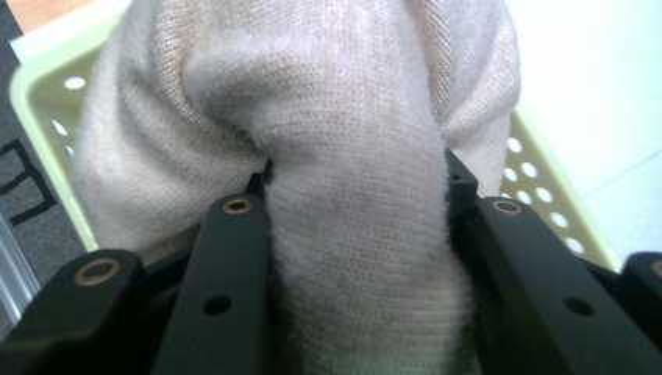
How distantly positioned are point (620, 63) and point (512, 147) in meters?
0.163

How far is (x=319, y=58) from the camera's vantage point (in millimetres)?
67

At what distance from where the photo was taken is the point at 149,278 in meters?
0.068

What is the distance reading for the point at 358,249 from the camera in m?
0.065

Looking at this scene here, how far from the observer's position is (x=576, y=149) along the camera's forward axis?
24.9 cm

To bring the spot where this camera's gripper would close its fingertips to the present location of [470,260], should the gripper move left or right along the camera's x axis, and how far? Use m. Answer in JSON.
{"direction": "right", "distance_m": 0.027}

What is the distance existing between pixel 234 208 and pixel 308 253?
24mm

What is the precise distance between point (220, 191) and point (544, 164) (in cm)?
15.4

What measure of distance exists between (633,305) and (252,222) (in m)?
0.076

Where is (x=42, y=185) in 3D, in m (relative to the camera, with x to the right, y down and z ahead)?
(-0.795, -0.007, 0.927)

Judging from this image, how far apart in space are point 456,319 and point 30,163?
1222 millimetres

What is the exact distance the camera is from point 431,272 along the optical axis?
6.8 centimetres

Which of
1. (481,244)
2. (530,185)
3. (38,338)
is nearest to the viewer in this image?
(38,338)

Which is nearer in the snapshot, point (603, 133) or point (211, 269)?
point (211, 269)

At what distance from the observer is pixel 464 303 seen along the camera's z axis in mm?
69

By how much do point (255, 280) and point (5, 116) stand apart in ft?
4.167

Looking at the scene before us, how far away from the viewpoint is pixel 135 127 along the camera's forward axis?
0.091 metres

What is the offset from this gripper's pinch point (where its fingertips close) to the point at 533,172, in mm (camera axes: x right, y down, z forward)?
(101, -3, 68)

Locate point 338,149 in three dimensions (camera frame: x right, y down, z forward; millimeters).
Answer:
(1, -7, 65)

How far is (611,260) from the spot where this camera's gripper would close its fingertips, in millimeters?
147

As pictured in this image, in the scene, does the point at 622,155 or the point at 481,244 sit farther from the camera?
the point at 622,155

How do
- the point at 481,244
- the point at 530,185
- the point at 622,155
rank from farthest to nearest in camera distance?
the point at 622,155
the point at 530,185
the point at 481,244

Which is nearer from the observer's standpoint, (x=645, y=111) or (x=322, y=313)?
(x=322, y=313)

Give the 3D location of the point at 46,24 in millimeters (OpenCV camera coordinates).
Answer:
(-202, -116, 238)

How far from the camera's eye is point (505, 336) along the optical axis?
0.196 feet

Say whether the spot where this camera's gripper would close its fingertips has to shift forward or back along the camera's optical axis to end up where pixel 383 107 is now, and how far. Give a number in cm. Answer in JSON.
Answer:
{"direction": "back", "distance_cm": 4.1}

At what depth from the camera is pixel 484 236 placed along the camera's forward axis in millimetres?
73
